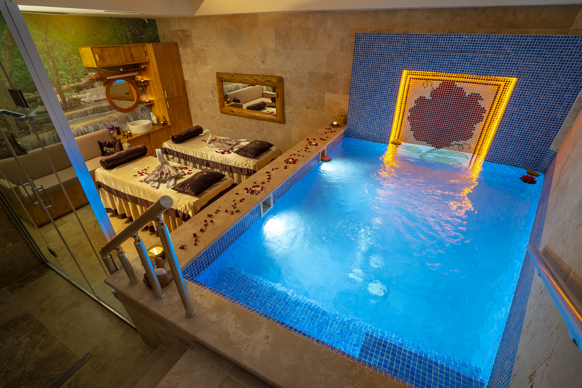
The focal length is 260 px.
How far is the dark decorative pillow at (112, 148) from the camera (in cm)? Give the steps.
Edge pixels: (100, 149), (121, 143)
Real span ≈ 40.8 cm
Span in pixels = √((121 − 100)² + (149 − 143)²) = 22 px
Depth = focal length × real span / span in pixels = 260 × 40.8 / 22 = 482.2 cm
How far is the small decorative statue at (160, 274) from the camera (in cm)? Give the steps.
Edge pixels: (152, 255), (151, 288)
Real span ≈ 21.2 cm
Span in pixels = √((152 − 151)² + (288 − 255)²) = 33 px
Depth = focal length × real span / span in pixels = 260 × 21.2 / 33 = 167.0 cm
